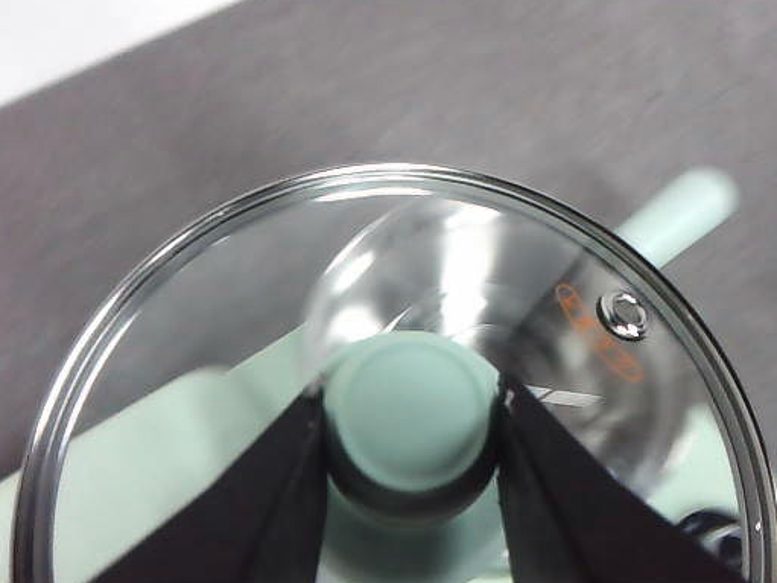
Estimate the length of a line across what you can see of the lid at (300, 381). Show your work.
Physical span ≈ 15.6 cm
Endpoints: (53, 384), (733, 378)
Span in the image = √((733 − 53)² + (384 − 378)²) = 680 px
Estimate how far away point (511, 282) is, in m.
0.18
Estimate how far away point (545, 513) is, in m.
0.09
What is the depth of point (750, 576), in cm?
14.5
